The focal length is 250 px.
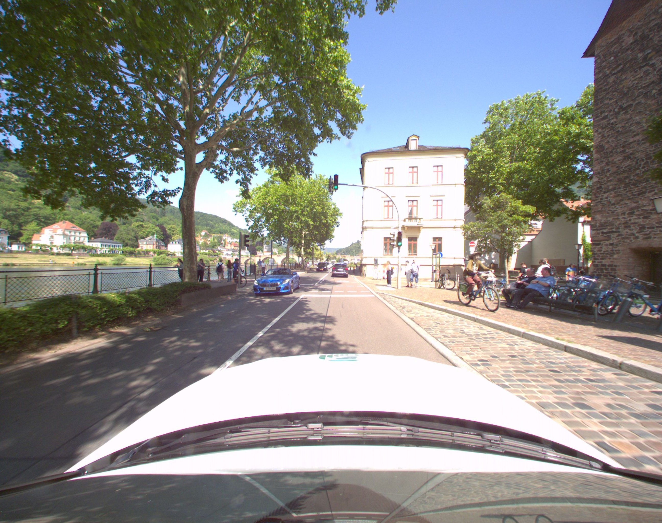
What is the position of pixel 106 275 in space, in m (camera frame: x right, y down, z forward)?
(-9.60, 0.66, 10.38)

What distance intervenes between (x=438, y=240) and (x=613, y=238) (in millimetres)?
14574

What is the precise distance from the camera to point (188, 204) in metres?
10.4

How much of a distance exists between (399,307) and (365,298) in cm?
258

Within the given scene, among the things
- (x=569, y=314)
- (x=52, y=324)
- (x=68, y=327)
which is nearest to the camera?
(x=52, y=324)

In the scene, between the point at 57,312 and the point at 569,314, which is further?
the point at 569,314

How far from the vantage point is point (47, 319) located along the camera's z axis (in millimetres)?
4593

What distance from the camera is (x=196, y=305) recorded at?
907 centimetres

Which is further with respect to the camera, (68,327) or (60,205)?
(60,205)

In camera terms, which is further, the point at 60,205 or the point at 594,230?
the point at 594,230

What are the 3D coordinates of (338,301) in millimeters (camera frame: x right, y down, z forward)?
(90, 1609, 9651)

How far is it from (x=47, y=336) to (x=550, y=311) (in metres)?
12.0

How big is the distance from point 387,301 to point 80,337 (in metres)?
8.56

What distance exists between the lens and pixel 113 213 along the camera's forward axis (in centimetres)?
1161

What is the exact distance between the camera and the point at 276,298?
425 inches

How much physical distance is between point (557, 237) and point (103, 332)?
55.6 m

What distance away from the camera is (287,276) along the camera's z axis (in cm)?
1274

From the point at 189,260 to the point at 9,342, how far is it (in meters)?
6.61

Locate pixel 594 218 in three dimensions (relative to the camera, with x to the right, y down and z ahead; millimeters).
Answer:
(14952, -2353, 14315)

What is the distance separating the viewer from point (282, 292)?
12.1 meters

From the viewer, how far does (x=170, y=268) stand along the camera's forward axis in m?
14.1

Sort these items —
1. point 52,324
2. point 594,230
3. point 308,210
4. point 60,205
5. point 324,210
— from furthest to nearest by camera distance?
point 324,210
point 308,210
point 594,230
point 60,205
point 52,324

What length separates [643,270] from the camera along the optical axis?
41.7ft
